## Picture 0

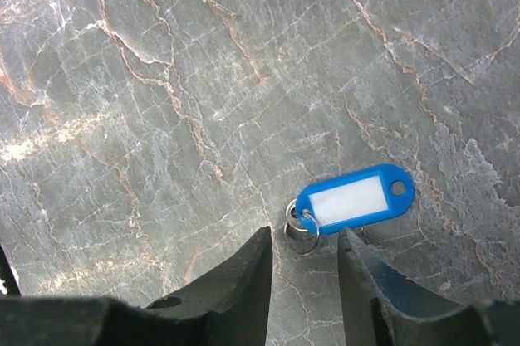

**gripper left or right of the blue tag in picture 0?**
left

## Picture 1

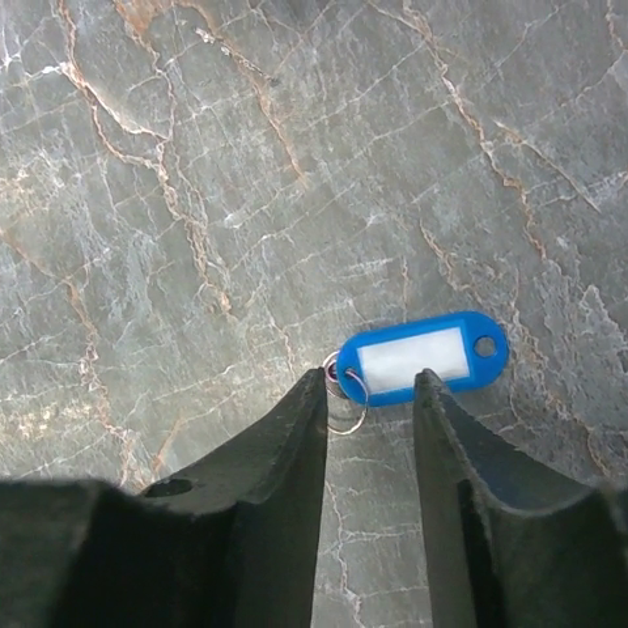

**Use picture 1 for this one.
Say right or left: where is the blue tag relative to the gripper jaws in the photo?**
right

